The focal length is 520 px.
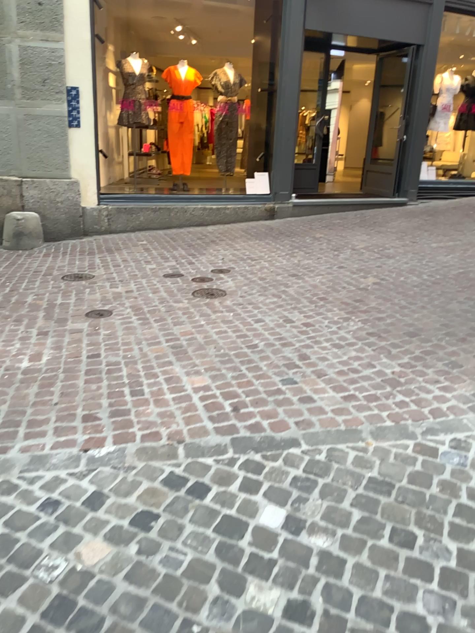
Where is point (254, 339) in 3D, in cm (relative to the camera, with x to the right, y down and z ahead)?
(12, 19, 336)

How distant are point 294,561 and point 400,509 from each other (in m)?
0.46

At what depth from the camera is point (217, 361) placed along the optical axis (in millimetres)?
3043

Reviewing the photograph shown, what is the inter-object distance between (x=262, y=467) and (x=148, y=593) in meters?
0.68

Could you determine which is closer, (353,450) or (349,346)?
(353,450)

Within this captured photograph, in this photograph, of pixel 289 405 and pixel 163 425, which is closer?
pixel 163 425

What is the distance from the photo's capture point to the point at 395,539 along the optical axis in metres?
1.74

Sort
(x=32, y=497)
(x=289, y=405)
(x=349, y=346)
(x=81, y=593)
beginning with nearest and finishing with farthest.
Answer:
1. (x=81, y=593)
2. (x=32, y=497)
3. (x=289, y=405)
4. (x=349, y=346)

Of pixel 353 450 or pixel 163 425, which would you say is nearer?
pixel 353 450

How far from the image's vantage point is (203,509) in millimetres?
1865

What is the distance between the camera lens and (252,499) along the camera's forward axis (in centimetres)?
191

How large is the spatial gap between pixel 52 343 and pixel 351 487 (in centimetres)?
214

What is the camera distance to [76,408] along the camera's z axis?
2521 mm

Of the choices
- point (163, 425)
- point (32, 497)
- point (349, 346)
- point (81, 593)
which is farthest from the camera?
point (349, 346)

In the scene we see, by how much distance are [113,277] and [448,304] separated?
2.90m

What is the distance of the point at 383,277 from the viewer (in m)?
4.67

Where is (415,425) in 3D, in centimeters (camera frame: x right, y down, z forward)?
(81, 53, 238)

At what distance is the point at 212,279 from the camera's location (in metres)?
4.72

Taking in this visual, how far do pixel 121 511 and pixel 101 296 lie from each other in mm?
2668

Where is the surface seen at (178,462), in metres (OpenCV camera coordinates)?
(-0.24, 0.62, 2.11)

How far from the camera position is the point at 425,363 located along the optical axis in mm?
2982

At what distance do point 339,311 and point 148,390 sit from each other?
1.70 metres

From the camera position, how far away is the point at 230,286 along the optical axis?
14.7 feet
